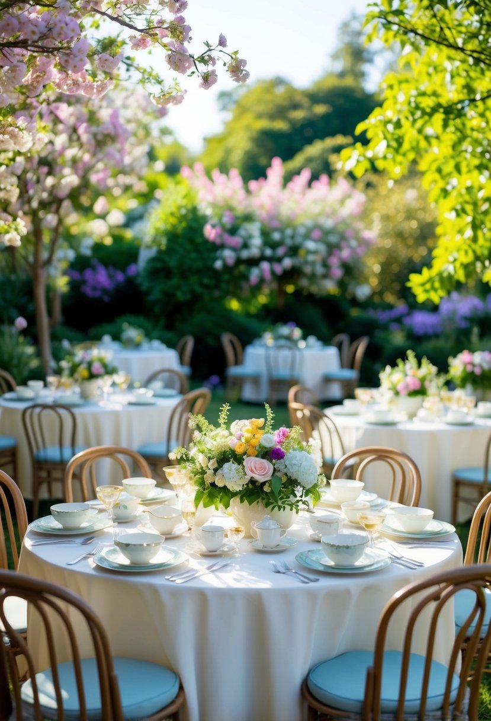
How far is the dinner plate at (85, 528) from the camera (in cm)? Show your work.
Edge pixels: (28, 527), (111, 523)
Physical size ≈ 31.9 cm
Size in pixels = √((111 - 28)² + (527 - 523)²) = 83 px
Focal length ≈ 820 px
Distance = focal length · physical size / size in pixels = 820 · 31.9 / 83 = 315.2 cm
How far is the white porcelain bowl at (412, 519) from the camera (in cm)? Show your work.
Edge pixels: (390, 513), (433, 516)
Physical size ≈ 16.0 cm
Size in pixels = √((433 - 390)² + (516 - 513)²) = 43 px
Distance = focal length · physical size / size in pixels = 820 · 16.0 / 43 = 305.1 cm
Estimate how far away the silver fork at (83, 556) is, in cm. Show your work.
Edge pixels: (68, 566), (102, 545)
Physical size ≈ 13.6 cm
Size in pixels = √((102 - 68)² + (566 - 545)²) = 40 px
Distance = focal length · physical size / size in pixels = 820 · 13.6 / 40 = 278.8 cm
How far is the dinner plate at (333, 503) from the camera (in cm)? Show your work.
Edge pixels: (321, 497), (379, 500)
Physical size ≈ 25.4 cm
Size in pixels = √((379 - 321)² + (500 - 497)²) = 58 px
Distance = focal length · physical size / size in pixels = 820 · 25.4 / 58 = 359.1 cm
